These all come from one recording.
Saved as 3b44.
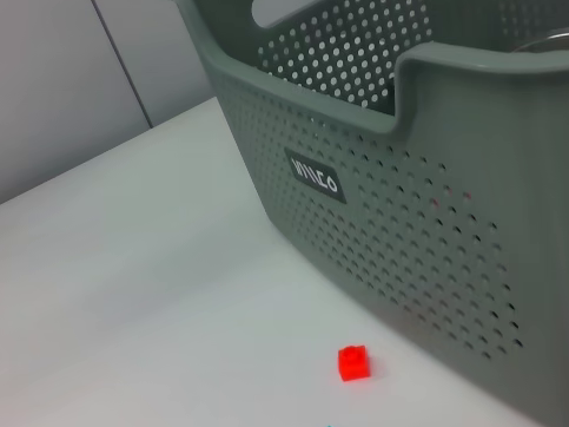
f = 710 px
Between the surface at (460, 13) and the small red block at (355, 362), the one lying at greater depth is the surface at (460, 13).
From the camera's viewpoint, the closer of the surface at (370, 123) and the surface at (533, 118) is the surface at (533, 118).
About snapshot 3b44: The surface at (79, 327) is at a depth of 51 centimetres.
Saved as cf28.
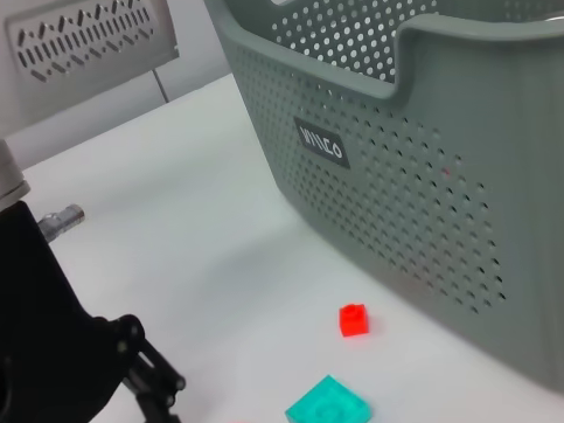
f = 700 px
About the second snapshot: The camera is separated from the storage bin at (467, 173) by 29 centimetres.
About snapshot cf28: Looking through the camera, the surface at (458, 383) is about 37 centimetres away.
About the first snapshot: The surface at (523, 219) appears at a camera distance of 25 centimetres.
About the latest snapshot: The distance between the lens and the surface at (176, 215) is 59 centimetres.
